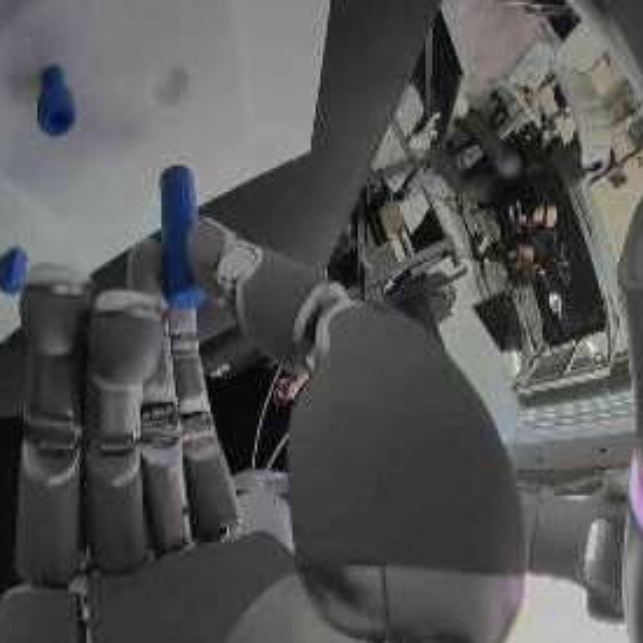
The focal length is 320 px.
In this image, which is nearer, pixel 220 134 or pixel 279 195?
pixel 220 134

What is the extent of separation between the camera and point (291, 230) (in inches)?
14.88

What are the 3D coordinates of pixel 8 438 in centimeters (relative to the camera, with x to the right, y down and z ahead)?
(-90.7, 26.8, 58.2)

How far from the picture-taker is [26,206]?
112 mm

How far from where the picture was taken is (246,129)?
18.4cm

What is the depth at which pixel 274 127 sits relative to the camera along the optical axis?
0.654ft

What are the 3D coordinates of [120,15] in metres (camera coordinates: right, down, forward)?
(-0.066, -0.093, 0.079)

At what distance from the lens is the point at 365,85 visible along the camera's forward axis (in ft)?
0.694

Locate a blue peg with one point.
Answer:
[178, 230]

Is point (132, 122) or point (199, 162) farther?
point (199, 162)

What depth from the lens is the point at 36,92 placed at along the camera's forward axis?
0.248 ft

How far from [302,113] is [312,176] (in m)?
0.087

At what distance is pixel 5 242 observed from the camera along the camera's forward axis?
0.114 m

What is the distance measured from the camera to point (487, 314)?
2897 mm

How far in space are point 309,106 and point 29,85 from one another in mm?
169

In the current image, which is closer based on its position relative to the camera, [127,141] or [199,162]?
[127,141]

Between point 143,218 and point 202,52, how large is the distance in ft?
0.367

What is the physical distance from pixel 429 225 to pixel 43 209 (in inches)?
63.72
